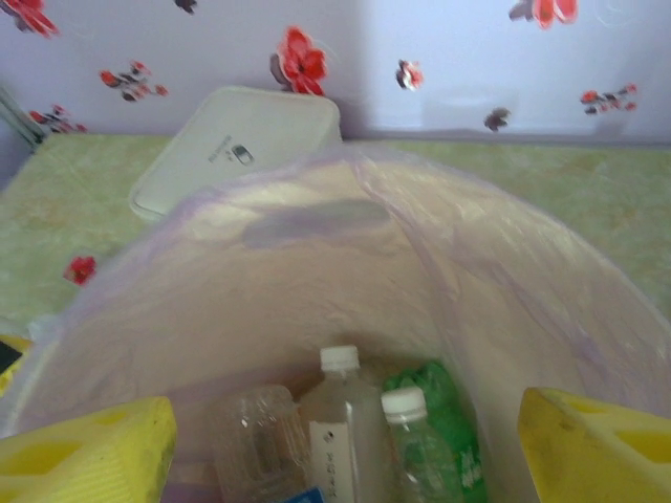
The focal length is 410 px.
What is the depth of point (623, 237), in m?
0.49
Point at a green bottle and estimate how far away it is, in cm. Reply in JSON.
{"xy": [448, 419], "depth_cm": 33.6}
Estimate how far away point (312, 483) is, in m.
0.29
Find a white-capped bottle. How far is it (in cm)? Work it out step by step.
Pixel: (341, 411)
Edges: (308, 434), (384, 420)
Span in pixels = √((384 − 308)² + (434 − 420)²) = 77 px
Real span ≈ 5.9 cm
Distance from the camera = focal length × real span ÷ span in pixels = 410 × 5.9 ÷ 77 = 31.4 cm
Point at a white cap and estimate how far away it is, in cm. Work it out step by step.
Pixel: (404, 403)
Edges: (383, 410), (425, 400)
Span in pixels = √((425 − 383)² + (410 − 400)²) = 43 px
Real span ≈ 3.2 cm
Distance from the camera = focal length × real span ÷ span in pixels = 410 × 3.2 ÷ 43 = 30.5 cm
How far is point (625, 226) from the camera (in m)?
0.50
